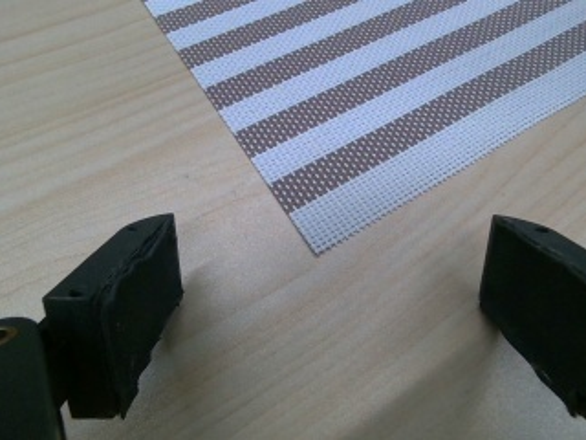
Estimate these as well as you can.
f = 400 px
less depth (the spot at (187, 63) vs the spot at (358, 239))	The spot at (358, 239)
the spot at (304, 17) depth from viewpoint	6 inches
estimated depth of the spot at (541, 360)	3 inches
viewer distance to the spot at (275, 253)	4 inches
